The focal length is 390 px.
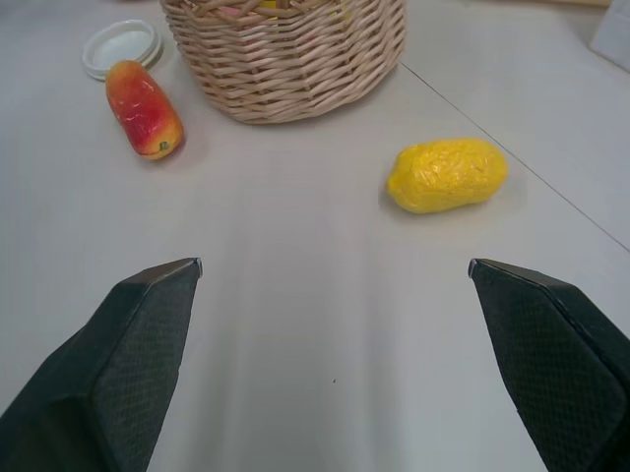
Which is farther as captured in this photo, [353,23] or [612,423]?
[353,23]

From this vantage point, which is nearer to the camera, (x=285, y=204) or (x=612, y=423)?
(x=612, y=423)

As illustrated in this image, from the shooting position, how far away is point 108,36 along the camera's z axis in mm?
462

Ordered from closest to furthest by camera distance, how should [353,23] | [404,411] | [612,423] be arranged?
1. [612,423]
2. [404,411]
3. [353,23]

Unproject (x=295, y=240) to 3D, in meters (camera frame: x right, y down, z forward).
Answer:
(-0.010, 0.003, 0.271)

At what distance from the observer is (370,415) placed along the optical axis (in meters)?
0.205

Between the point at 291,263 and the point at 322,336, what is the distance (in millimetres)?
55

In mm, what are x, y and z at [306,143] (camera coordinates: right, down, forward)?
(-3, -76, 322)

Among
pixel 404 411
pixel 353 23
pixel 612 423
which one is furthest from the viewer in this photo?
pixel 353 23

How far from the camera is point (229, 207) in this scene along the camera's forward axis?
293 mm

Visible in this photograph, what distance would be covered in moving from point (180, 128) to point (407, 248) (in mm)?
206

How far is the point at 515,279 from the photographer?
82mm

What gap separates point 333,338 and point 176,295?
0.524ft

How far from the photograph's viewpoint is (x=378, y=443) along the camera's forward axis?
7.76 inches

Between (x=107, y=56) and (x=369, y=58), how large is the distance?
12.24 inches

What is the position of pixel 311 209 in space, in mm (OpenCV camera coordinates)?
(1, -19, 284)

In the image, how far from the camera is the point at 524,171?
282mm

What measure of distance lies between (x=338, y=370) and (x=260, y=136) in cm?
20.5

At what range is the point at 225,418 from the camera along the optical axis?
0.211m

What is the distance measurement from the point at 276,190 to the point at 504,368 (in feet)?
0.761

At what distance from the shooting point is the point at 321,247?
0.871ft

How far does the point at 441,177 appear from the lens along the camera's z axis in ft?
0.786

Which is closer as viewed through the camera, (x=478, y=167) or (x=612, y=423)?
(x=612, y=423)
